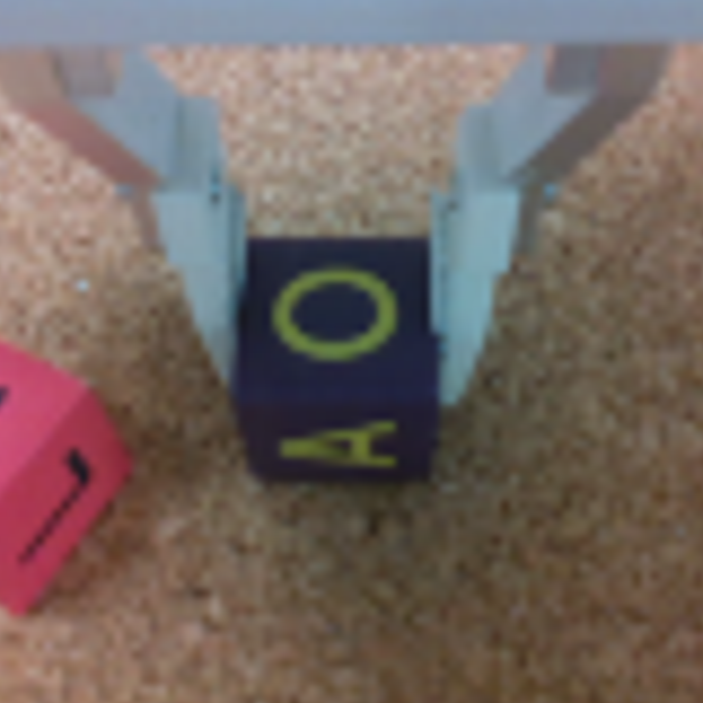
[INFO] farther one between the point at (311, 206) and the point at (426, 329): The point at (311, 206)
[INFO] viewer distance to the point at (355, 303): 167 millimetres
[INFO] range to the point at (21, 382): 155 millimetres
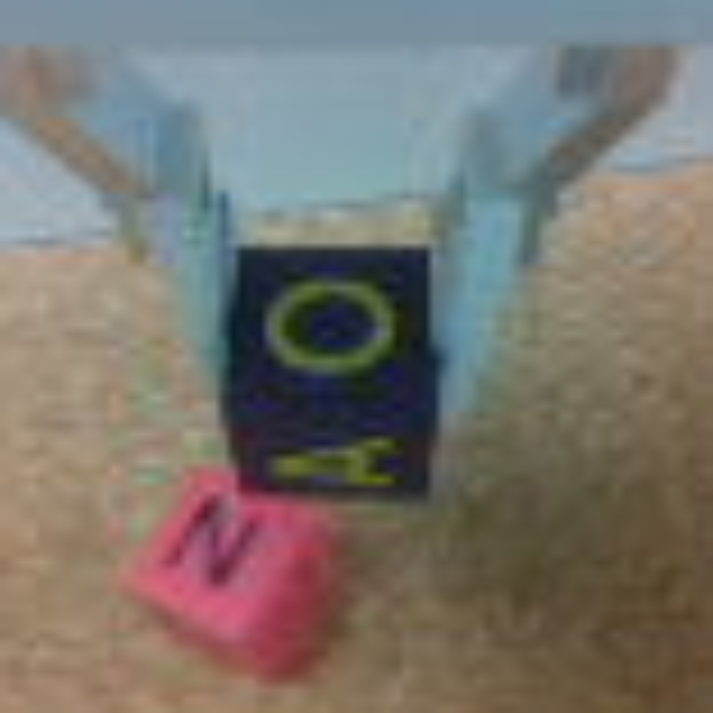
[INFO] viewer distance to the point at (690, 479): 255 millimetres
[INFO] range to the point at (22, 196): 317 millimetres
